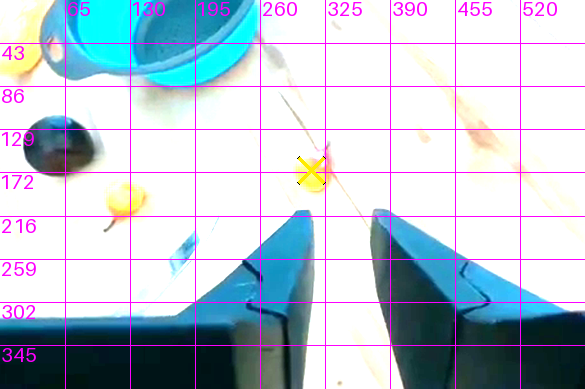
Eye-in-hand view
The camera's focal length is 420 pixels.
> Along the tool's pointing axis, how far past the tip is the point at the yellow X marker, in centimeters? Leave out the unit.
22.0
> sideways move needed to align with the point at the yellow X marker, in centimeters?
1.1 to the left
